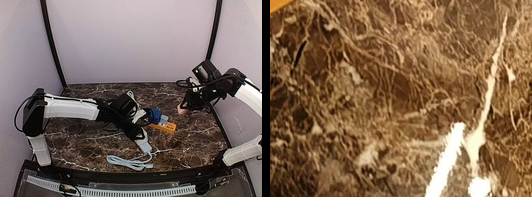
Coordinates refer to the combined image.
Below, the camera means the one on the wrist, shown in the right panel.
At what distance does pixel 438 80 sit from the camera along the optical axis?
209 millimetres

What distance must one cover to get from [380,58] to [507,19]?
10.5 centimetres

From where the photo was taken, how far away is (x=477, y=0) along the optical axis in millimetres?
236

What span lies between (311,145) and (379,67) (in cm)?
5.9

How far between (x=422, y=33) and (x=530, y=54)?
0.284 ft

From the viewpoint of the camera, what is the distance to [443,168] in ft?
0.642

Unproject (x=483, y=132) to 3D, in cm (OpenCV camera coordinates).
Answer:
(5.1, 2.0, 21.1)

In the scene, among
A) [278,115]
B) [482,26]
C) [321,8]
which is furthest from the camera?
[482,26]

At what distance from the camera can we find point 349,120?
7.27 inches

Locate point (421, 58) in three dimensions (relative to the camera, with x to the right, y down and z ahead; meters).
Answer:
(0.012, -0.024, 0.209)

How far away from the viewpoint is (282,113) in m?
0.174

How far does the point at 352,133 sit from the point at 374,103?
21 mm

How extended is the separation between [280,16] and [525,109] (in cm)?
16.8

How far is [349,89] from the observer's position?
0.620 feet

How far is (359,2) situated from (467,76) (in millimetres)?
81

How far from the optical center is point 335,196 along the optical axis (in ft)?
0.564

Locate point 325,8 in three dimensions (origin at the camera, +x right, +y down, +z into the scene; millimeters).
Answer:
(-44, -54, 197)

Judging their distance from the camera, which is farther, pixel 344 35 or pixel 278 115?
pixel 344 35

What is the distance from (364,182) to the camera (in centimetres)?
17.9

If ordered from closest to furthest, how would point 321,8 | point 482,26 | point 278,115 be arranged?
1. point 278,115
2. point 321,8
3. point 482,26

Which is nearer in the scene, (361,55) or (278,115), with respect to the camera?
(278,115)

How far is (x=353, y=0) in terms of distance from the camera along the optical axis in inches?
8.03
